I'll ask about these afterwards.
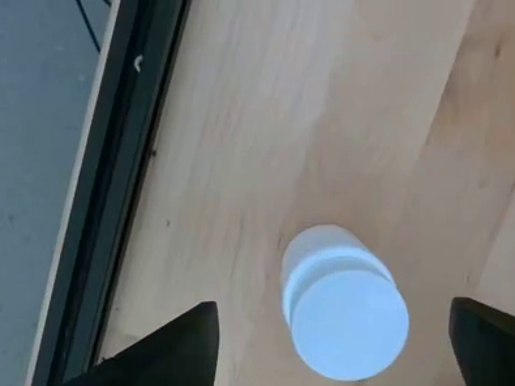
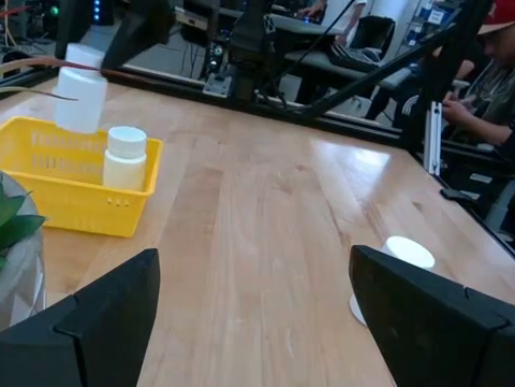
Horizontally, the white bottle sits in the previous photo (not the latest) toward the right.
